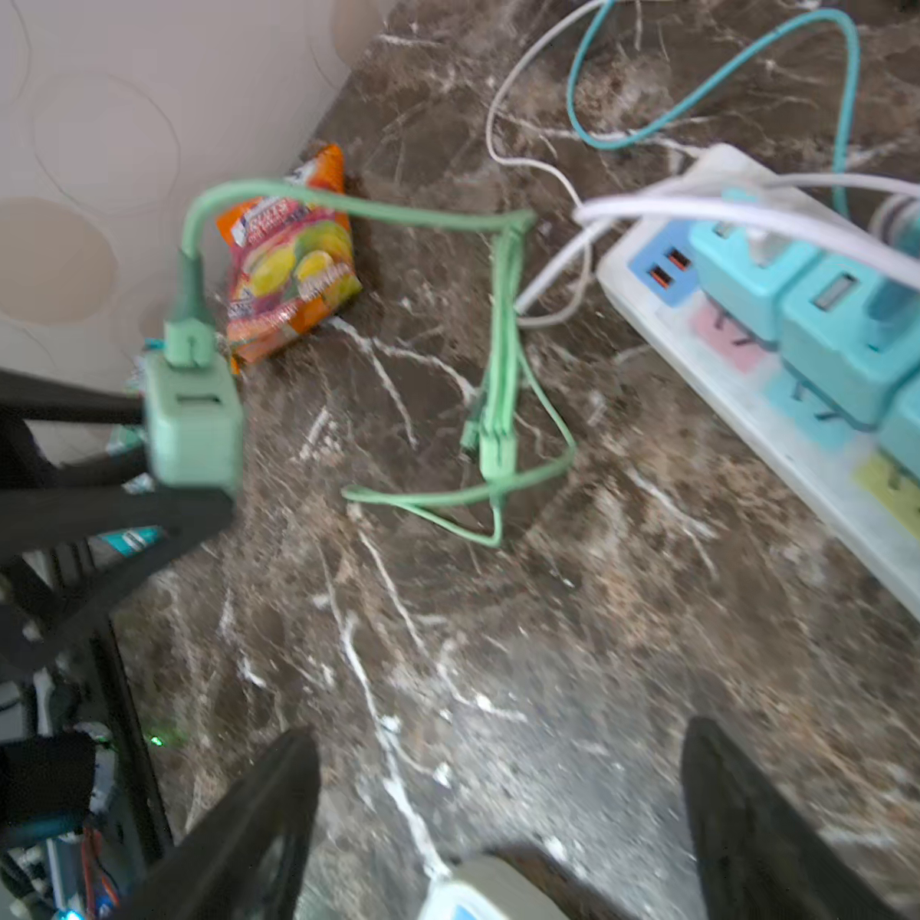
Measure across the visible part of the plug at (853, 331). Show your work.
True size ≈ 4.0 cm
Edges: (795, 282), (909, 378)
Size in the image = √((909 - 795)² + (378 - 282)²) = 149 px
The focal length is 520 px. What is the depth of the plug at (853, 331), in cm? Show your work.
Distance = focal length · true size / size in the image = 520 · 4.0 / 149 = 14.0 cm
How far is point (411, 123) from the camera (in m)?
0.400
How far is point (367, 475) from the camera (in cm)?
33.0
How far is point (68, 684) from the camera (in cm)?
40.8
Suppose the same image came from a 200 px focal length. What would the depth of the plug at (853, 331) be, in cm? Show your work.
Distance = focal length · true size / size in the image = 200 · 4.0 / 149 = 5.4 cm
